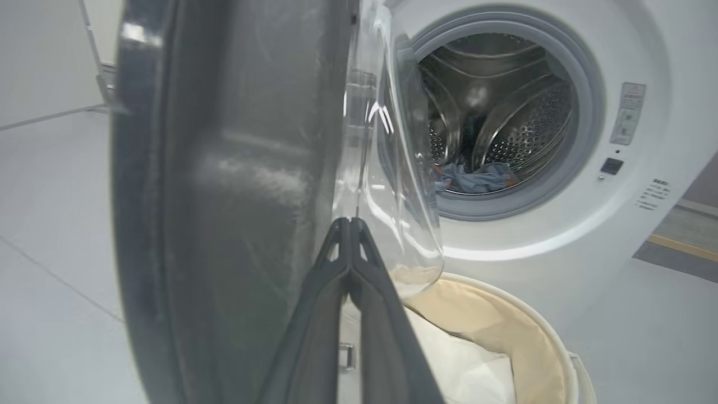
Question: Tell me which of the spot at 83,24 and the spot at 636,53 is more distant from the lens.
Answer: the spot at 83,24

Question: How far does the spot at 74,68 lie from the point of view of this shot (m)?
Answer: 1.44 meters

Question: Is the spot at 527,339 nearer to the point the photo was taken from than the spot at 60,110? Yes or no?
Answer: yes

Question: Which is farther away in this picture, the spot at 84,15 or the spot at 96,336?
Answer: the spot at 84,15

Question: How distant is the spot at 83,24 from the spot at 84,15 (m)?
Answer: 0.05 meters

